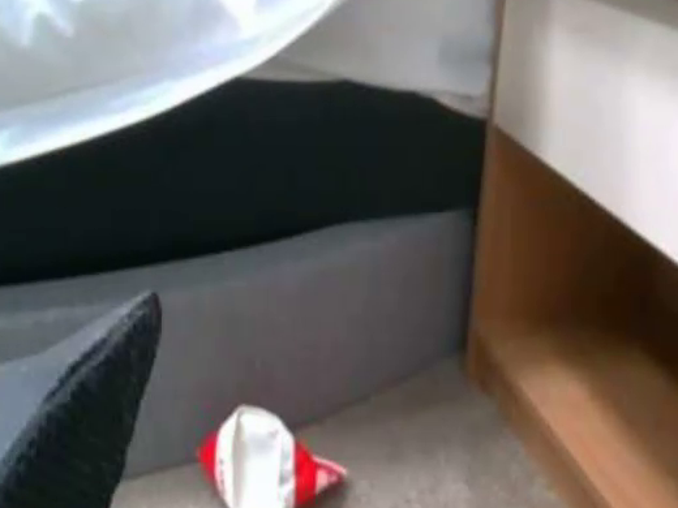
> For this photo, is the surface at (89, 442) or the surface at (427, 87) closer to the camera?
surface at (89, 442)
> For this photo, is the surface at (589, 125) or the surface at (516, 417) closer to the camera?
surface at (589, 125)
> How far is the surface at (488, 37) from where the picture was taken, in centimeters? Just the number.
71.4
> Measure the straight-line distance from the surface at (496, 149) to the surface at (589, 125). Answer in centimeters. Just the number.
19.8
> What's the camera depth reading for the surface at (415, 235), in centimeters? Just the number.
78.4
